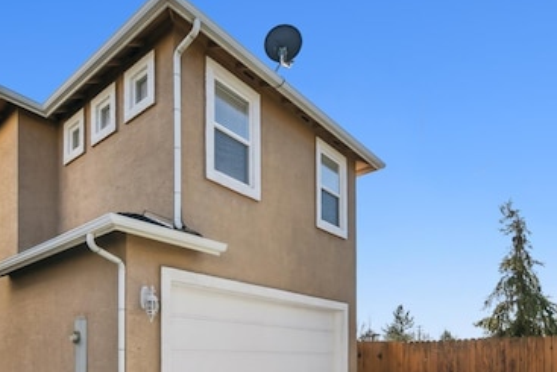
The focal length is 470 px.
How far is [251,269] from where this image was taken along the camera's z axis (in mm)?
7477

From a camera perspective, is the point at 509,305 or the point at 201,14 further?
the point at 509,305

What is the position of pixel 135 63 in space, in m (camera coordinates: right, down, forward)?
(-2.26, -1.92, 7.42)

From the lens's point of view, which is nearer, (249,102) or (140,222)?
(140,222)

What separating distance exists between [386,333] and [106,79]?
2176 centimetres

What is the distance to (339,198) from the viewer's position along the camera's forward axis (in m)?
10.5

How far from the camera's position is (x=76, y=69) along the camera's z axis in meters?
7.74

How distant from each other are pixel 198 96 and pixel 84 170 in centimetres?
291

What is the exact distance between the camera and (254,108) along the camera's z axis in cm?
810

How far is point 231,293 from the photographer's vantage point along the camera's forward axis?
278 inches

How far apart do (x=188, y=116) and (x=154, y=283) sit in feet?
7.91

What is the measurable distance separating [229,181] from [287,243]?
1862 millimetres

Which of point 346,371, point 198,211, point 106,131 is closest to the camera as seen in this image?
point 198,211

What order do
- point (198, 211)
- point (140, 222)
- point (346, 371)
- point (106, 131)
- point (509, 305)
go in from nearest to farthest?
point (140, 222) < point (198, 211) < point (106, 131) < point (346, 371) < point (509, 305)

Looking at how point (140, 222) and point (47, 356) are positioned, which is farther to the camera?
point (47, 356)

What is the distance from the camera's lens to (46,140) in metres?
9.18

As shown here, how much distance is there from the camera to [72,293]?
6453 mm

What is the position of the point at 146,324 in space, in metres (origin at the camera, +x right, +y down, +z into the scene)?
(-1.64, 1.71, 5.60)

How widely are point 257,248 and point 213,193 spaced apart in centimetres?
131

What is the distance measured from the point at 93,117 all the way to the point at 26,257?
2.82 m

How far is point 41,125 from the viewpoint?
9.18 metres

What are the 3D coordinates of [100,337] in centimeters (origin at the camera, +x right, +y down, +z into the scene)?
(-228, 194, 573)

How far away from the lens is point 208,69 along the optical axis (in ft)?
23.5
